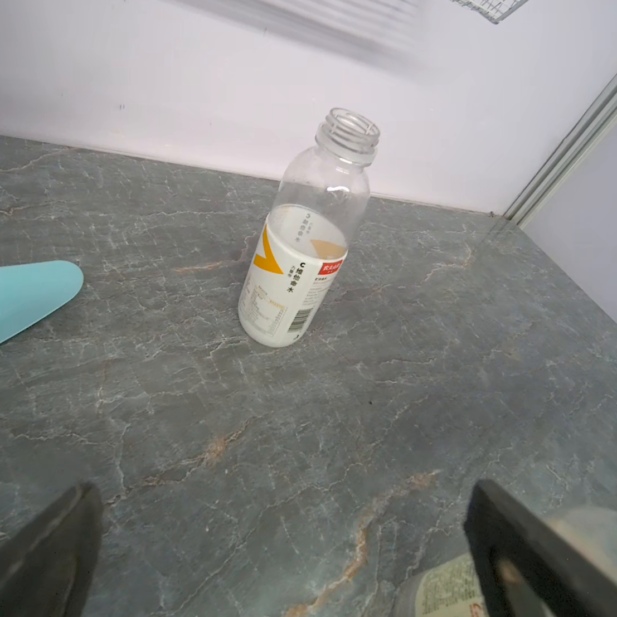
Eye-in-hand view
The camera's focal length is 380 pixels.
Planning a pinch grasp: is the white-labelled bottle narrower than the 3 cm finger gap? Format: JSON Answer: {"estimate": false}
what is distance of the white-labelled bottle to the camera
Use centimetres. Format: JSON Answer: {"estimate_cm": 25.0}
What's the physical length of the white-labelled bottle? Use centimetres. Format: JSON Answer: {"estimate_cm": 18.0}
